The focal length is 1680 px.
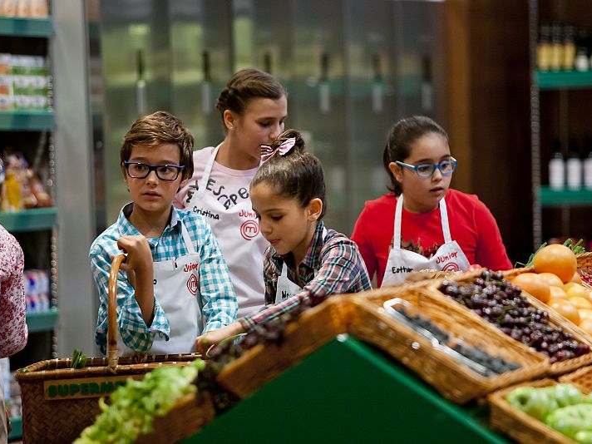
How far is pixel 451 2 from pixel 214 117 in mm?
2604

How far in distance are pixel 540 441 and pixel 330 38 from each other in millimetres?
8827

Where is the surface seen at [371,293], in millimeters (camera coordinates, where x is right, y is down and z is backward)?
(163, 155, -3621)

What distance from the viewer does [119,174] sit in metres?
9.96

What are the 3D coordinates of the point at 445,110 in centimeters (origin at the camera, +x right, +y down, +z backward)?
(112, -84, -1256)

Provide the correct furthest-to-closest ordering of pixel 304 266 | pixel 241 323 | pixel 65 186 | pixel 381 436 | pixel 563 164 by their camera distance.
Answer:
1. pixel 563 164
2. pixel 65 186
3. pixel 304 266
4. pixel 241 323
5. pixel 381 436

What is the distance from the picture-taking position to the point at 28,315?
881 cm

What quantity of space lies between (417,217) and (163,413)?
278 centimetres

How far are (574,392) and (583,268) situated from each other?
2442mm

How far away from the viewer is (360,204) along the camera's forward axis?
39.5 feet

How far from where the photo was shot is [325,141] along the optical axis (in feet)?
38.6

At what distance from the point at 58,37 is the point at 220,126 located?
71.4 inches

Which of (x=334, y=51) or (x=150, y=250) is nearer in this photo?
(x=150, y=250)

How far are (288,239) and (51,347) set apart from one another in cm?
486

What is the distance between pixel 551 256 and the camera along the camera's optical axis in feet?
16.5

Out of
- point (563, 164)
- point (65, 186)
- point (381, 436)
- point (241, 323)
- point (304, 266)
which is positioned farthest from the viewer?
point (563, 164)

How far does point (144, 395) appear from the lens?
355cm

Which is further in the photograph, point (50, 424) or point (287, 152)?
point (287, 152)

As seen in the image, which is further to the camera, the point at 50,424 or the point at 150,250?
the point at 150,250

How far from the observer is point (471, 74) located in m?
12.4

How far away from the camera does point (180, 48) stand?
10.6 metres

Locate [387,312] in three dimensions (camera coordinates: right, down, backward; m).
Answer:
(0.19, 0.19, -3.51)

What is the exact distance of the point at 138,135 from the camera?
17.0 ft
